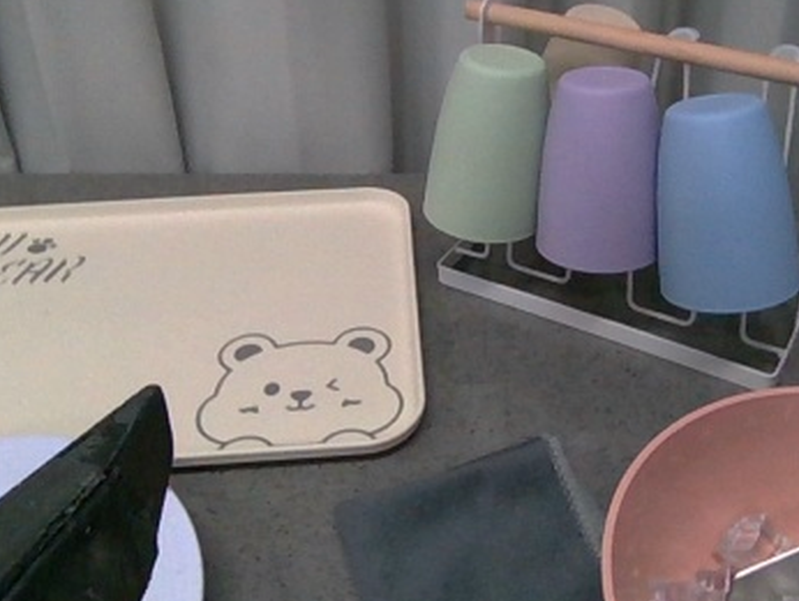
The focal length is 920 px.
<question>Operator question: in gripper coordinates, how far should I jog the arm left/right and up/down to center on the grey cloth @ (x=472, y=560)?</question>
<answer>Left by 0.1 centimeters, down by 29.0 centimeters</answer>
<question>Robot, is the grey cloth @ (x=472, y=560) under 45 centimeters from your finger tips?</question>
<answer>Yes</answer>
